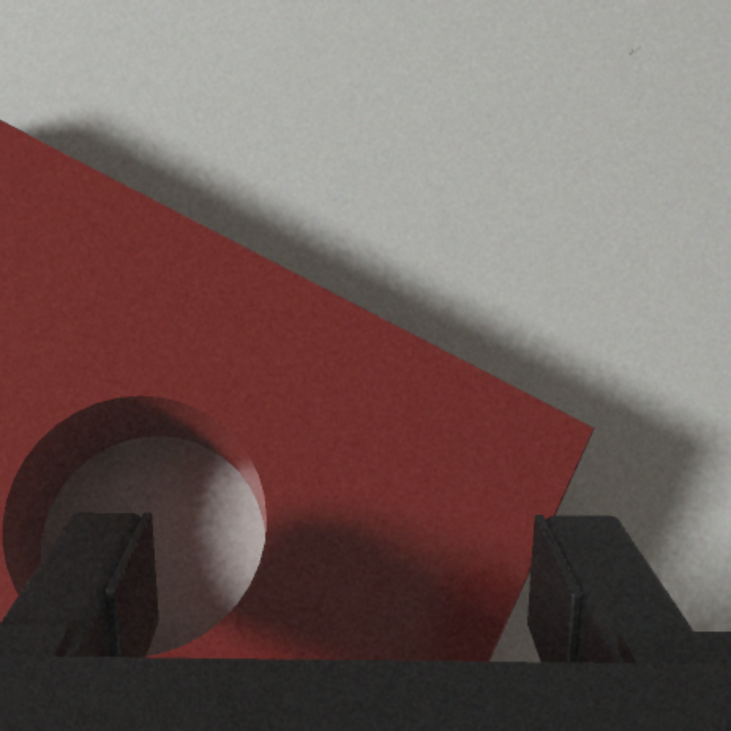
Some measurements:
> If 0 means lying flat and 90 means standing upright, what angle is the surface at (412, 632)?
roughly 0°
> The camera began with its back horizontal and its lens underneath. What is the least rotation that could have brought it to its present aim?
roughly 20°
